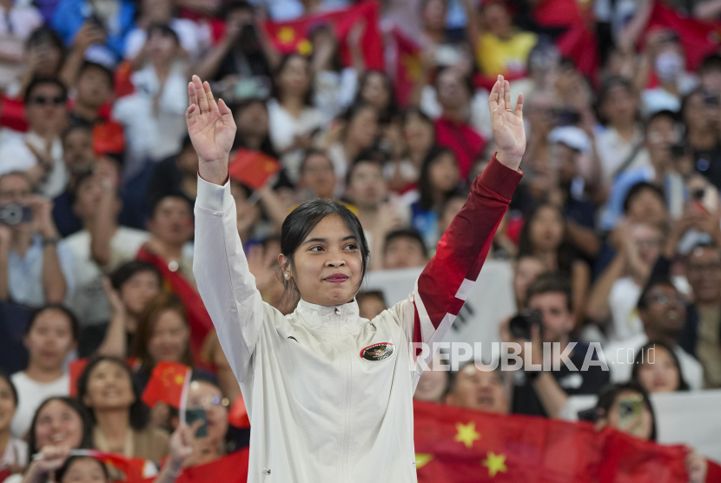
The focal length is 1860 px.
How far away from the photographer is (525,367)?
36.3 feet

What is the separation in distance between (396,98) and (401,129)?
1.88 metres

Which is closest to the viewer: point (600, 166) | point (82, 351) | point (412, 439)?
point (412, 439)

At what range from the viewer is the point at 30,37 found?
1582cm

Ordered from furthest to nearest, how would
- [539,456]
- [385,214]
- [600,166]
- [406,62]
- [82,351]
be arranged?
[406,62] → [600,166] → [385,214] → [82,351] → [539,456]

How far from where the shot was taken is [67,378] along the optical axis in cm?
1067

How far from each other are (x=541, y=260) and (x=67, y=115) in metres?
3.91

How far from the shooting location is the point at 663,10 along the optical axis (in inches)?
885

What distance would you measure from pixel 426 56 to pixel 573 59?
246 cm

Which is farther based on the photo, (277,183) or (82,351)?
(277,183)

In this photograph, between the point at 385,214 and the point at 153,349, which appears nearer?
the point at 153,349

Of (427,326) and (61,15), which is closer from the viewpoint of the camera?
(427,326)

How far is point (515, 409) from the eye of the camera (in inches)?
436

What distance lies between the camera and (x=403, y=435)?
546 cm

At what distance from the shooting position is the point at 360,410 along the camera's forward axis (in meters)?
5.33

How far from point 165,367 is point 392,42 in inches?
483

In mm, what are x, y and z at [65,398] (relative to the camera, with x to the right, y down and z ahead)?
(-1509, 802, 9531)

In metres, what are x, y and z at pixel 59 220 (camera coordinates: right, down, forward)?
(-2.19, -0.15, 13.55)

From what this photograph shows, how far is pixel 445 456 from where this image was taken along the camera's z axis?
9.55m

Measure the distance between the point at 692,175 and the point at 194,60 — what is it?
5080 millimetres

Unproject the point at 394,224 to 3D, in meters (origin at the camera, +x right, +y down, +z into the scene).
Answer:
(0.26, -0.13, 14.06)

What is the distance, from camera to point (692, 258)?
12891mm

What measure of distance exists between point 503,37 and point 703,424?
11175mm
